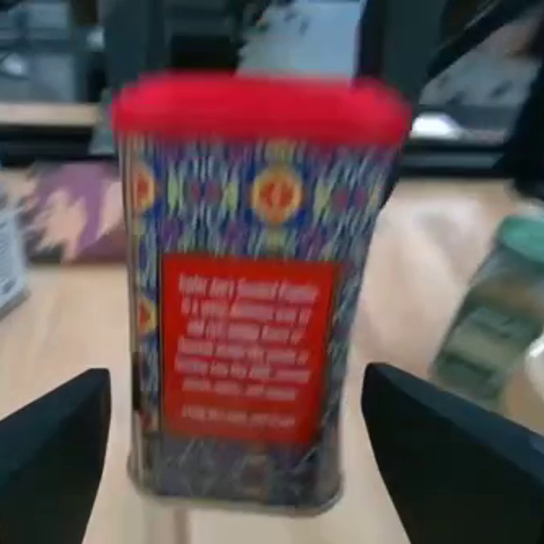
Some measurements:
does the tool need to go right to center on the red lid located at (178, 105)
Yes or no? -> No
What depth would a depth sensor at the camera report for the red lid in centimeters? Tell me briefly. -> I'd say 7.4 cm.
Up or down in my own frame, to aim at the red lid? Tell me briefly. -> Direction: up.
